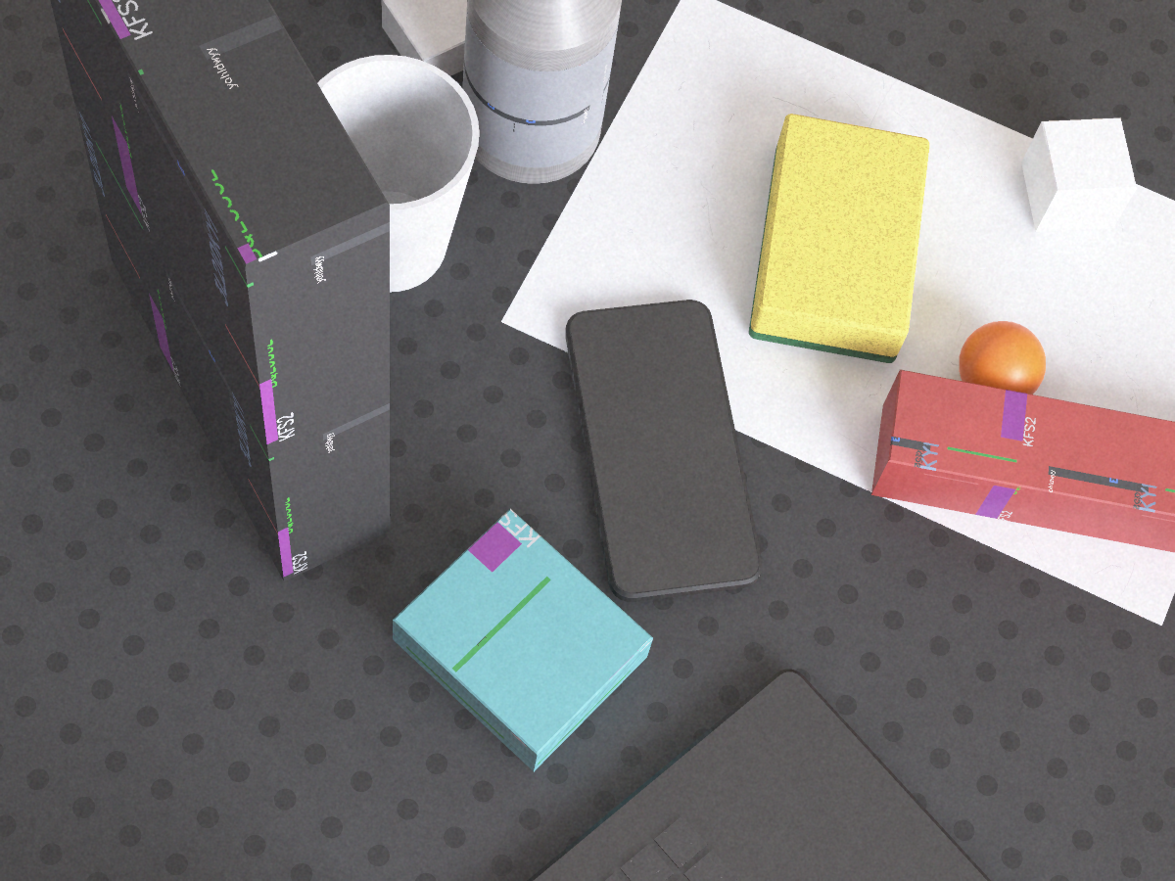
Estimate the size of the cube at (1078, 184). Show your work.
True size ~ 5.3 cm
Opposite edges: (1076, 120), (1081, 229)
Size in pixels = sqrt((1081 - 1076)**2 + (229 - 120)**2) = 109 px
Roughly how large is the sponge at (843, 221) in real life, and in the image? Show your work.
True size ~ 11.2 cm
Opposite edges: (825, 350), (858, 126)
Size in pixels = sqrt((858 - 825)**2 + (350 - 126)**2) = 226 px
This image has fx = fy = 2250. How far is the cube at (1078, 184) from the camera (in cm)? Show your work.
Depth = focal length * true size / size in pixels = 2250 * 5.3 / 109 = 109.4 cm
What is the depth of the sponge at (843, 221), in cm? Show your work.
Depth = focal length * true size / size in pixels = 2250 * 11.2 / 226 = 111.5 cm
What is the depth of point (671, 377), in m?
1.037
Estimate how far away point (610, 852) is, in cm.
94.0
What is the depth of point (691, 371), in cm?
103.9
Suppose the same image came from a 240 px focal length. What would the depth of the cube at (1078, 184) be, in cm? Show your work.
Depth = focal length * true size / size in pixels = 240 * 5.3 / 109 = 11.7 cm
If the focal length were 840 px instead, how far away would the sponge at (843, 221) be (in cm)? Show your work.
Depth = focal length * true size / size in pixels = 840 * 11.2 / 226 = 41.6 cm
